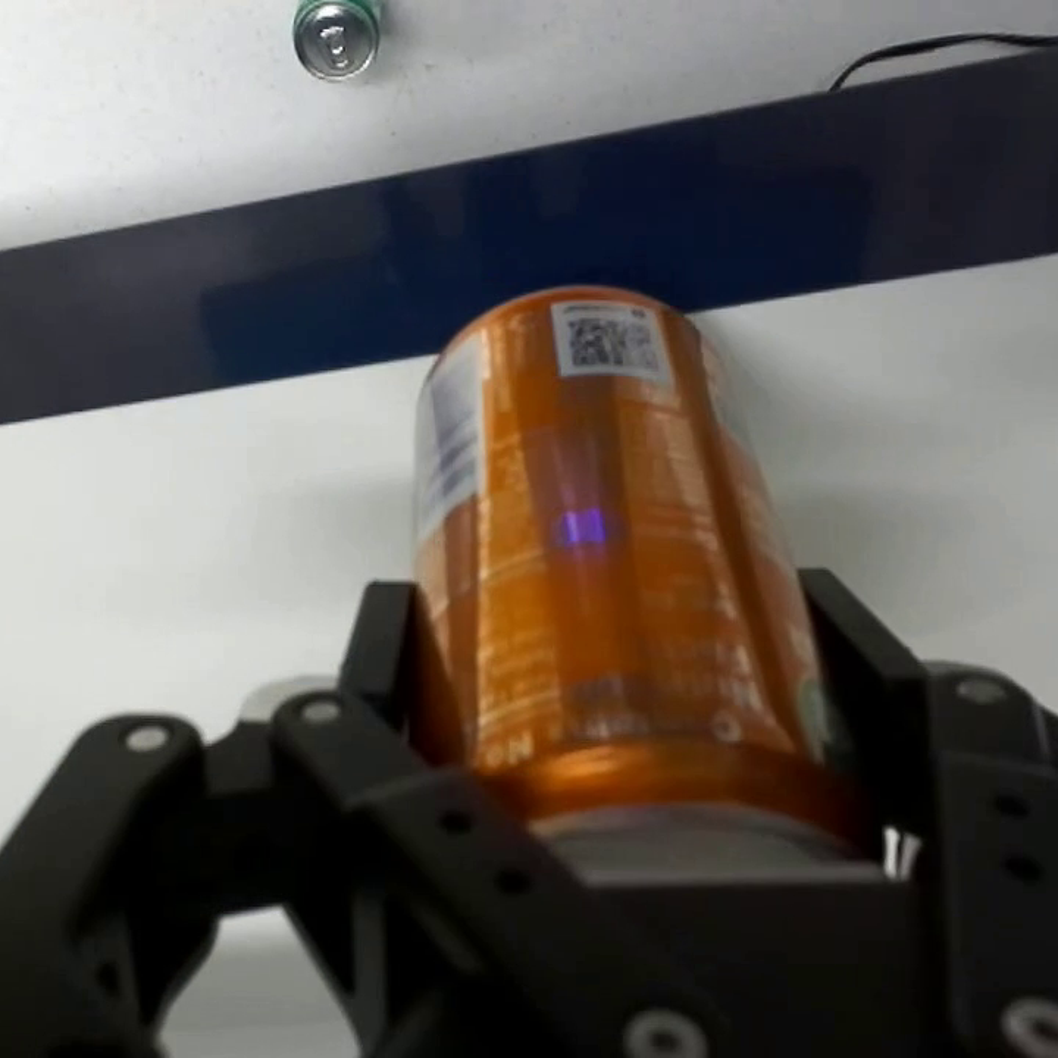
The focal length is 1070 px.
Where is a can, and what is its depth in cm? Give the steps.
Location: (601, 484)
Edge pixels: (416, 573), (789, 564)
Apparent span = √((789 - 416)² + (573 - 564)²) = 373 px
Real span ≈ 5.2 cm
Distance from the camera = focal length × real span / apparent span = 1070 × 5.2 / 373 = 14.9 cm
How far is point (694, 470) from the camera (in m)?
0.151
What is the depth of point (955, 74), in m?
0.230
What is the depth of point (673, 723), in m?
0.120
